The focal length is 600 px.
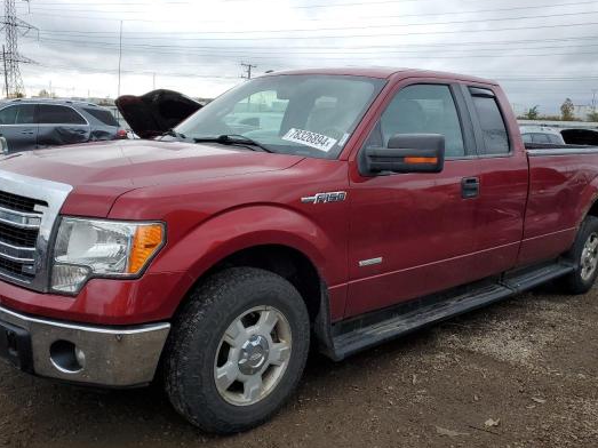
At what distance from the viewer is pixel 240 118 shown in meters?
3.88

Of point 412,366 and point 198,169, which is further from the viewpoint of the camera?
point 412,366

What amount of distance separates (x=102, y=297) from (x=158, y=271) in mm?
243

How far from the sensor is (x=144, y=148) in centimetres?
327

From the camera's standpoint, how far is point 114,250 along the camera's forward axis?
95.0 inches

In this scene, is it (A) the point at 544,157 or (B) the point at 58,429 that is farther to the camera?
(A) the point at 544,157

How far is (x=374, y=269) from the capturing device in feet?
11.2

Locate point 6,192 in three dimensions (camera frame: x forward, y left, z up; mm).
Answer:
(2694, 1329, 143)

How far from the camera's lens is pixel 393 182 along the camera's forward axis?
3.43 m

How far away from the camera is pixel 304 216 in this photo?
9.85 ft

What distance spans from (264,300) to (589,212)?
4.27 metres

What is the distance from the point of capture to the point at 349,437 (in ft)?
9.73

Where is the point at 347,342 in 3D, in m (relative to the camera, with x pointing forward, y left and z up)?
(3.35, -0.27, -0.67)

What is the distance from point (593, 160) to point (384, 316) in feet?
9.92

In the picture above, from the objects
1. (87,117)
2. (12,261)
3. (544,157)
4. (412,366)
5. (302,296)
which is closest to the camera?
(12,261)

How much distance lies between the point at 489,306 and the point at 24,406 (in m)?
3.85

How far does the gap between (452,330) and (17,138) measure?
9270mm

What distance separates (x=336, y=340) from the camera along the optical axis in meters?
3.35

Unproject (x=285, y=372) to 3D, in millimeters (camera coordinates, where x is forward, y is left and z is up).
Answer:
(3023, 70, -754)

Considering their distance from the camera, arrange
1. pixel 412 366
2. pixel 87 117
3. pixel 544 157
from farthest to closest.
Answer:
pixel 87 117, pixel 544 157, pixel 412 366

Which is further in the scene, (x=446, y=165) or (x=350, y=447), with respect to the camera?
(x=446, y=165)

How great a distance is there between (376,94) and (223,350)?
175 cm

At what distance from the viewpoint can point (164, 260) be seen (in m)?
2.46
